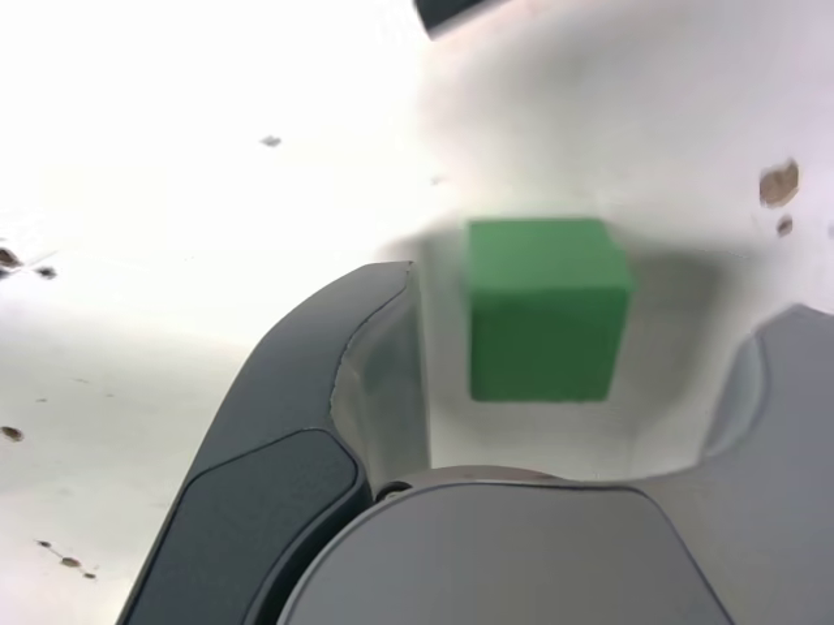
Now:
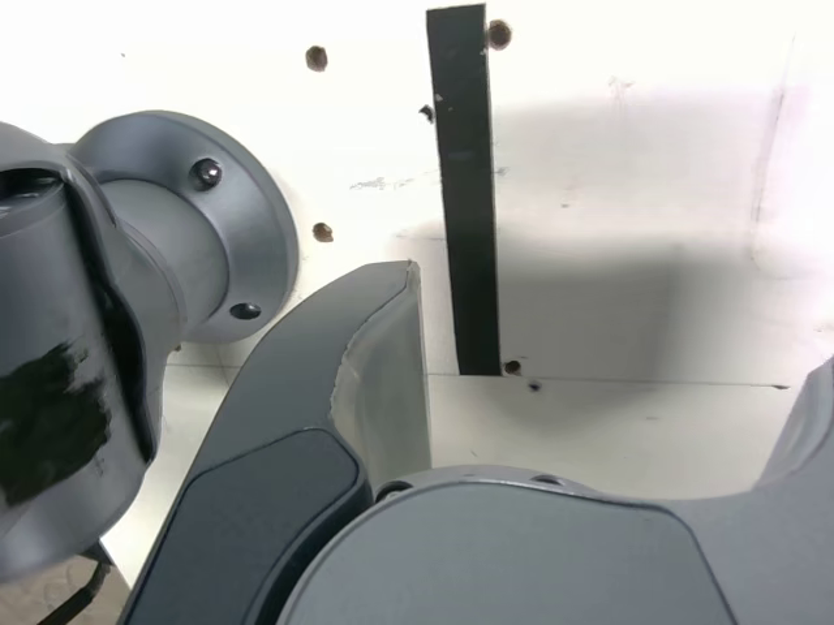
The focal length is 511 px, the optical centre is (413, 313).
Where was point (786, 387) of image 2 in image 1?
[279, 137]
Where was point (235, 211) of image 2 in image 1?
out of view
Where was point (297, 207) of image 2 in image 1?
out of view
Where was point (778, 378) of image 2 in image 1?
[257, 128]
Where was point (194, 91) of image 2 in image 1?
out of view
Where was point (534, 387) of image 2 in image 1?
[48, 272]
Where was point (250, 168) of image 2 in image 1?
out of view
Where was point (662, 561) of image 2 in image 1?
on the gripper
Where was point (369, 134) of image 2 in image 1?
out of view
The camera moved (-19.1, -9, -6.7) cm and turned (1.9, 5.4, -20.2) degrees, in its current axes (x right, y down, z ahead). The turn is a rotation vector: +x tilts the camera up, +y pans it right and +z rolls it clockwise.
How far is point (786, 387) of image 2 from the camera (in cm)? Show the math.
In image 1: (279, 137)
Lens distortion: small
Without the rotation = (279, 137) rotated by (-1.9, -5.4, 20.2) degrees = (297, 107)
Parallax in x = 297 − 786 = -489 px
Pixels from centre = 297 − 413 = -116 px
Depth = (focal length × move right − pixels from centre × move ahead) ÷ parallax = (511 × (-19.1) − (-116) × (-6.7)) ÷ (-489) = (-9760.1 − 777.2) ÷ (-489) = -10537.3 ÷ (-489) = 21.5 cm
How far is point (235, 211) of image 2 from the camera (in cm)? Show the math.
In image 1: out of view, so can't triangulate
Depth by eye ≈ 20.0 cm
